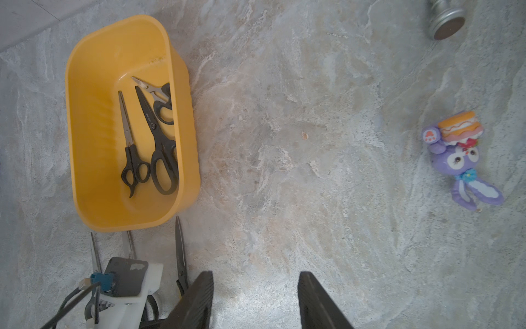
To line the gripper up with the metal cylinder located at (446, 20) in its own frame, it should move 20cm to the right and 14cm up.
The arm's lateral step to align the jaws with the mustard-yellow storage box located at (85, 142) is 25cm to the left.
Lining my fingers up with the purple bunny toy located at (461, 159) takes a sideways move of 21cm to the right.
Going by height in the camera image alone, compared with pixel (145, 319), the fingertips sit higher.
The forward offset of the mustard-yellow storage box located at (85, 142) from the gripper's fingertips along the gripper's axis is 19cm.
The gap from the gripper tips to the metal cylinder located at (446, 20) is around 30cm.
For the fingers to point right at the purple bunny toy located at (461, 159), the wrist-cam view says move up.
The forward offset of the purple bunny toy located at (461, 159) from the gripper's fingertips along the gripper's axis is 11cm.
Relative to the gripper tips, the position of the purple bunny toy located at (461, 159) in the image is higher.
